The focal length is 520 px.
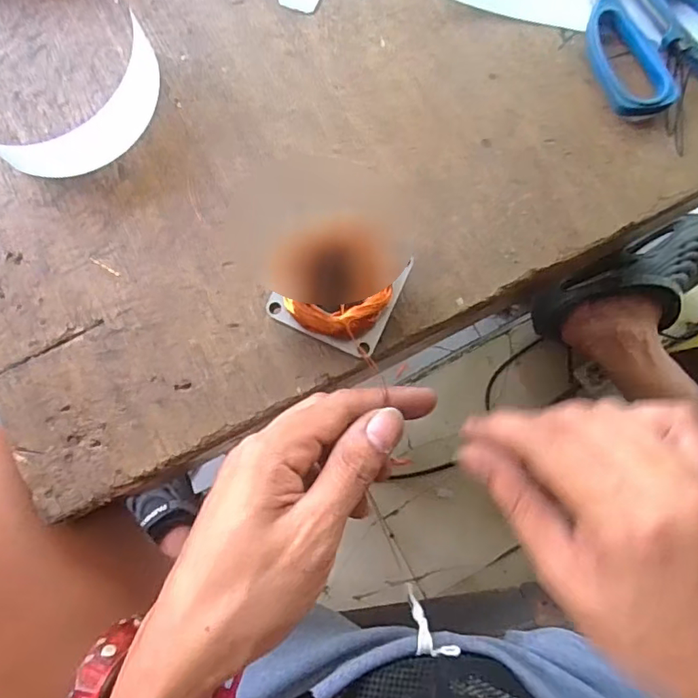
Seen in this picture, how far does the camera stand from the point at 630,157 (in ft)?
1.004

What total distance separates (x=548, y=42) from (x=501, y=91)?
4.6cm

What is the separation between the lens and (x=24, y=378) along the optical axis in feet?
0.937

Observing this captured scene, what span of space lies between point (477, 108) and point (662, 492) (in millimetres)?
228

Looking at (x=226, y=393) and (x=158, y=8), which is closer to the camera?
(x=226, y=393)

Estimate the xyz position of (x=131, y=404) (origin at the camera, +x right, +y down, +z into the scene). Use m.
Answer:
(-0.121, 0.031, 0.285)

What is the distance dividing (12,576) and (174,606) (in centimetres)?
14.2

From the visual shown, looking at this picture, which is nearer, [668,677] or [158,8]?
[668,677]

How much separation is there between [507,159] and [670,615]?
0.235 m

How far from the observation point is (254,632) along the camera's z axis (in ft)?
0.645

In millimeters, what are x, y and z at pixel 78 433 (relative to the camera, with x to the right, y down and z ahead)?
(-149, 47, 284)

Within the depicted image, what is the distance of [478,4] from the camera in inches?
12.56

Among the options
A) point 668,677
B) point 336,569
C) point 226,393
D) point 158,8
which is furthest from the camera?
point 336,569

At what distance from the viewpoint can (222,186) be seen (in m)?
0.301

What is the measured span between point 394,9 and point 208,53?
0.118 meters

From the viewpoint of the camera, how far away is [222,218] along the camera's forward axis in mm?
299

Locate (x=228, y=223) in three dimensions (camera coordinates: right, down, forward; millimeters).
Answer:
(-70, -73, 298)

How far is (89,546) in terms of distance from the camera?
0.310m

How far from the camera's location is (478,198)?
0.298 m

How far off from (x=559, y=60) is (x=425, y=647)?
0.410m

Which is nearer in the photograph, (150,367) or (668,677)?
(668,677)

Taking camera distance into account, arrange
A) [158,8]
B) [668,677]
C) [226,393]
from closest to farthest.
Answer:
1. [668,677]
2. [226,393]
3. [158,8]

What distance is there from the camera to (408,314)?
29.1cm
